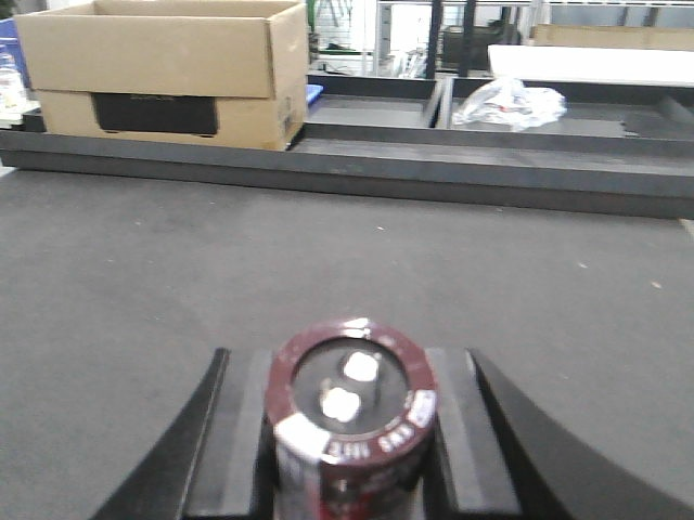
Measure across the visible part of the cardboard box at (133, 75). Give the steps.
Real size: about 51.0 cm
Endpoints: (28, 75), (306, 75)
Apparent size = 306 - 28 = 278 px
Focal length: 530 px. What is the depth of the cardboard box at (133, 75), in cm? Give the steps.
Distance from the camera = focal length * real size / apparent size = 530 * 51.0 / 278 = 97.2 cm
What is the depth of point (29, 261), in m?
0.79
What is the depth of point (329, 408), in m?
0.09
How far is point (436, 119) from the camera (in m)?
1.52
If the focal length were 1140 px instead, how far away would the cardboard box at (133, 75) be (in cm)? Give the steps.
Distance from the camera = focal length * real size / apparent size = 1140 * 51.0 / 278 = 209.1 cm
